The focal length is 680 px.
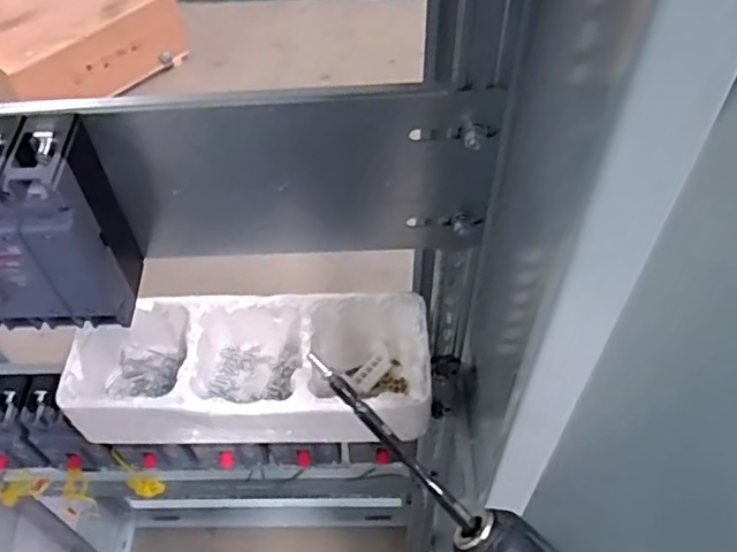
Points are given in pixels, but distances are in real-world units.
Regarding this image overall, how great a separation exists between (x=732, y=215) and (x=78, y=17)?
2.06 meters

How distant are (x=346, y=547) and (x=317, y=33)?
5.891 ft

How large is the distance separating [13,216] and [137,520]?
1.24 meters

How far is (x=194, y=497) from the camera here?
4.849ft

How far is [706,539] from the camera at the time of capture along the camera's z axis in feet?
2.38

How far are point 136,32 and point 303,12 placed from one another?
675 mm

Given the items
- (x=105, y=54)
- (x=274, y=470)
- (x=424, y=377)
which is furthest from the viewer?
(x=105, y=54)

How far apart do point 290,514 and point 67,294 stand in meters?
1.09

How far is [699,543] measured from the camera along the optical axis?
0.73 m

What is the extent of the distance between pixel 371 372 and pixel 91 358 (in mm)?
279

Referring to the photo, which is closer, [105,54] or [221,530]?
[221,530]

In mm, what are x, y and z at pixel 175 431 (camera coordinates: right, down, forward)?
(-186, 150, 644)

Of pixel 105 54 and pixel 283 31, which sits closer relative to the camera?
pixel 105 54

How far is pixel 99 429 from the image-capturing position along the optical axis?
2.094 feet

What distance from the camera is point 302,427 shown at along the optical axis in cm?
62.3

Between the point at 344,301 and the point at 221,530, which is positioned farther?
the point at 221,530

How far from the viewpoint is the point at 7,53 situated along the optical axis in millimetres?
2064

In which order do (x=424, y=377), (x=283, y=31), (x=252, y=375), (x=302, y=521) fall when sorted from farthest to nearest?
(x=283, y=31) → (x=302, y=521) → (x=252, y=375) → (x=424, y=377)

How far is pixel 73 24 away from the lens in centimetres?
212.1

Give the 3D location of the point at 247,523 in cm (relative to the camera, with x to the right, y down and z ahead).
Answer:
(-26.4, 53.7, 145.9)

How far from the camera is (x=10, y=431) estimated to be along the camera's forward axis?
0.70 m

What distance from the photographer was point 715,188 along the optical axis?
801 millimetres

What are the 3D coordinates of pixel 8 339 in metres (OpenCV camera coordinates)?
(-0.535, 0.095, 0.982)
